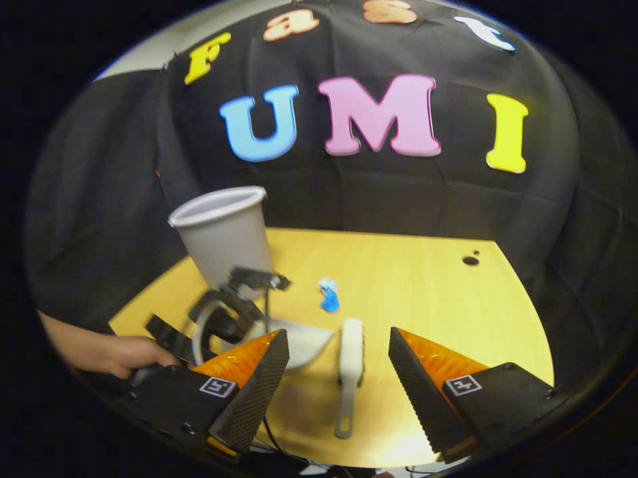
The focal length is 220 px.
Q1. Depth estimate for the broom at (349, 358), please. Give it in mm. Answer in JSON.
A1. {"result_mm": 260}

Q2. Depth reading at the bin at (224, 232) (mm)? Answer in JSON.
A2. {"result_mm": 378}

Q3. Quick one: depth of the point at (163, 271) (mm)? Answer in JSON.
A3. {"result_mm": 847}

Q4. Depth to the point at (505, 206), please. Give it in mm. Answer in JSON.
A4. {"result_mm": 513}

Q5. Which one is deeper in the image, the point at (343, 157) or the point at (328, 228)? Answer in JSON.
A5. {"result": "point at (328, 228)"}

Q6. Estimate how far from the lens the point at (332, 323) is. Give it in mm. Answer in JSON.
A6. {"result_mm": 396}

Q7. The point at (448, 170): less than 720 mm from camera? Answer in JSON.
A7. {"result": true}

Q8. Say the depth of the point at (199, 149). Give it in mm. Answer in JSON.
A8. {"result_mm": 725}

